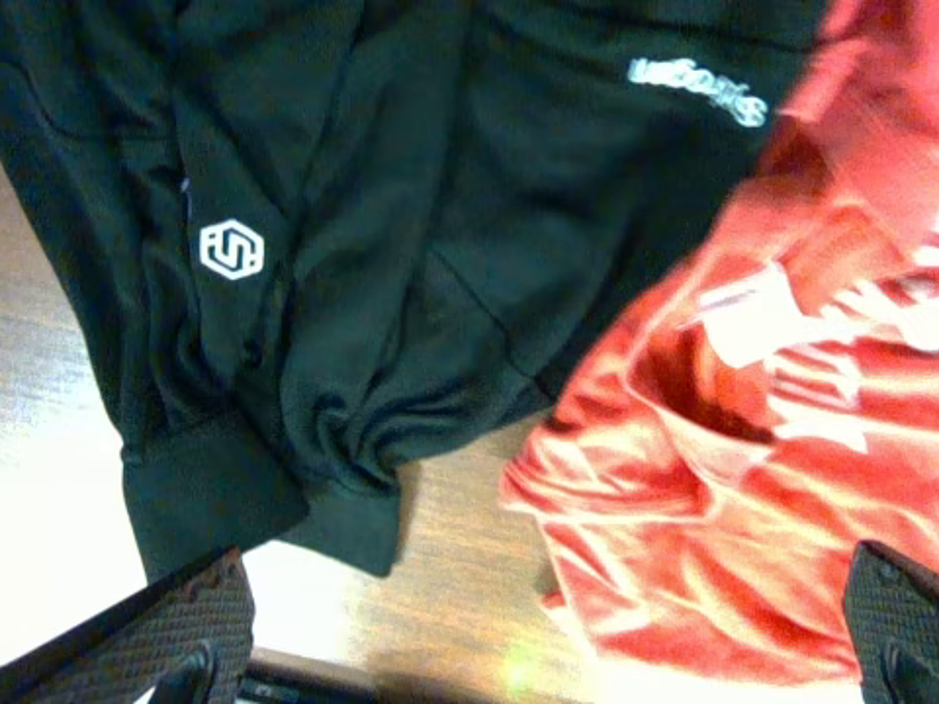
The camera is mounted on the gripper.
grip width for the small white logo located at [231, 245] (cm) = 2.3
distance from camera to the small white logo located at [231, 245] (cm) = 24.2
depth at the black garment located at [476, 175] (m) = 0.231
